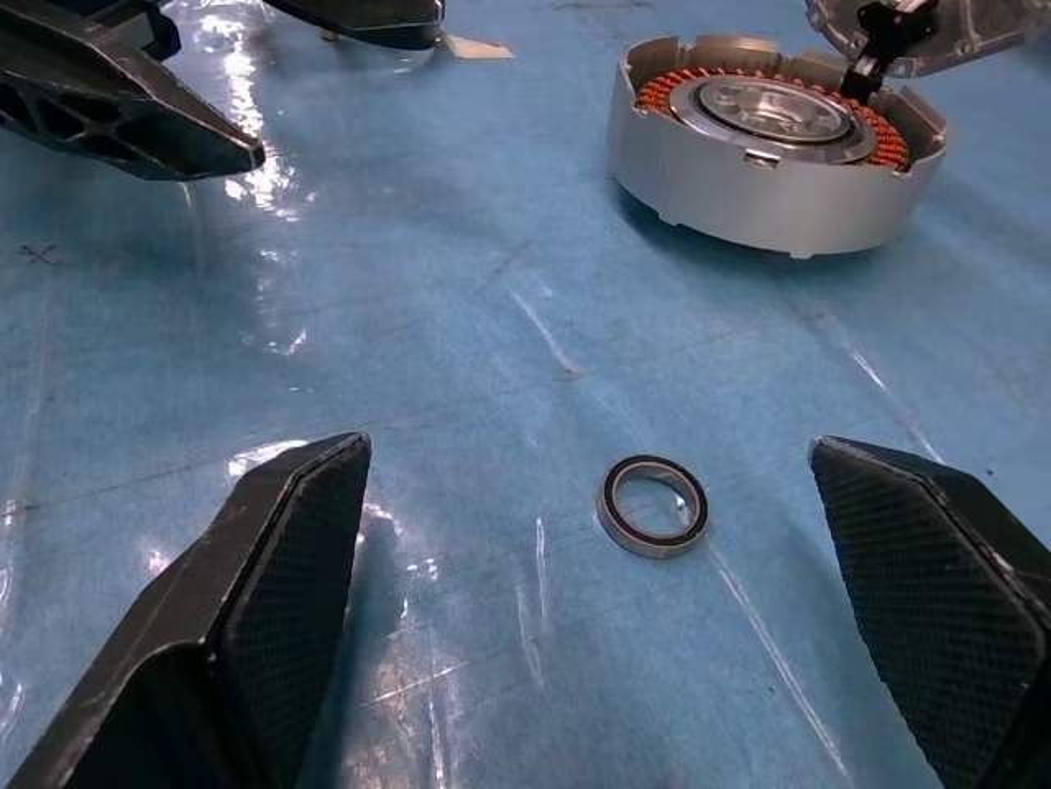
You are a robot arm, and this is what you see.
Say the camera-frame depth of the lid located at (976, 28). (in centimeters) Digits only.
18.0
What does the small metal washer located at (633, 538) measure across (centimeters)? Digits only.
2.0
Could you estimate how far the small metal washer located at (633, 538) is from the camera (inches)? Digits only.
4.5
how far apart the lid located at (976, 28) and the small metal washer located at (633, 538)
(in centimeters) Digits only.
18.1
